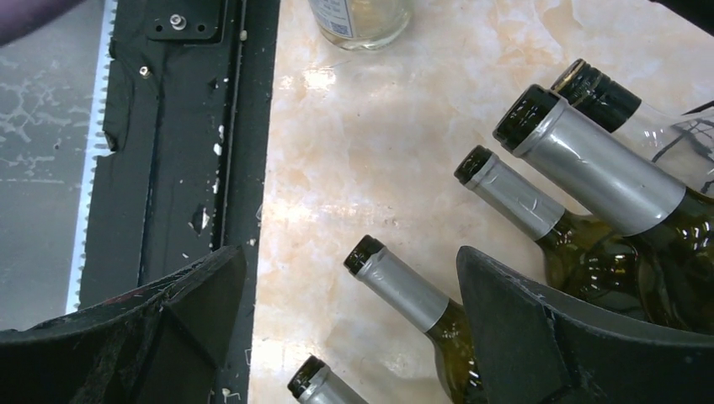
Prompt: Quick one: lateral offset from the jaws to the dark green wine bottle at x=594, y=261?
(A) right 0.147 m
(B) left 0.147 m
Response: (A)

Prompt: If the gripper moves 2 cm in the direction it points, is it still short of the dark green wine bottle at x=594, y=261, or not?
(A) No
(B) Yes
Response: (B)

